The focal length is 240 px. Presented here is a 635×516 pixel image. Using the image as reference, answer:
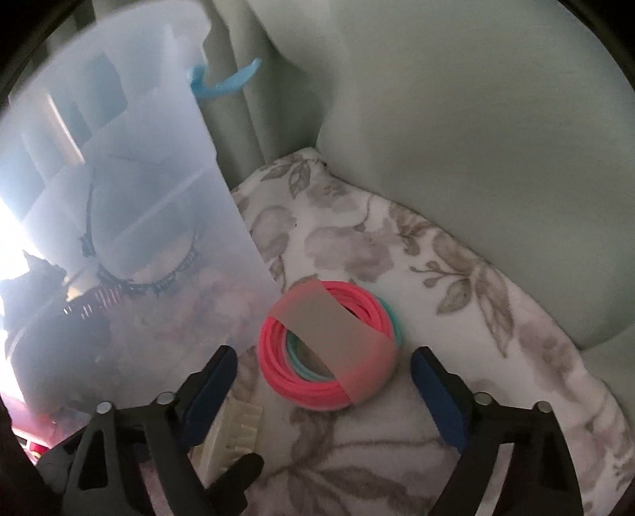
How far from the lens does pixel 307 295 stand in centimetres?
12.9

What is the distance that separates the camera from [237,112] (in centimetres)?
21.3

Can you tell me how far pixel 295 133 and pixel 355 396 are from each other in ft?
0.868

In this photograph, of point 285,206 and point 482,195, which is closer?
point 482,195

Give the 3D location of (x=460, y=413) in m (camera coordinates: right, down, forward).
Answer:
(0.045, 0.043, 0.060)

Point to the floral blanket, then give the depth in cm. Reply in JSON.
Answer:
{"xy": [456, 317], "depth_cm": 12.6}

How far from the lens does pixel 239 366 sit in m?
0.141

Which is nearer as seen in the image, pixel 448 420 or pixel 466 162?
pixel 448 420

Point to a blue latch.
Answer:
(226, 83)

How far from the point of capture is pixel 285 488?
0.091 m

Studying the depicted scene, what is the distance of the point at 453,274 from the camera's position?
0.140 m

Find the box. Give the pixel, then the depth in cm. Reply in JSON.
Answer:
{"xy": [119, 190], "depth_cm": 4.8}

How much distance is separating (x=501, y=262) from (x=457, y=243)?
0.034m

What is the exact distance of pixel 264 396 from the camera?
12.6 cm

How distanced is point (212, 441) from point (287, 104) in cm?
26.9

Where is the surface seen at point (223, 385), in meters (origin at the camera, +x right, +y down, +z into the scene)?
(-0.041, 0.045, 0.090)

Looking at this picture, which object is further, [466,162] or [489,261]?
[489,261]

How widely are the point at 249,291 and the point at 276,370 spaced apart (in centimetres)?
4.0

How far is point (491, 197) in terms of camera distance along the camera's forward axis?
9.6cm

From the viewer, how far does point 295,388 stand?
0.102 m
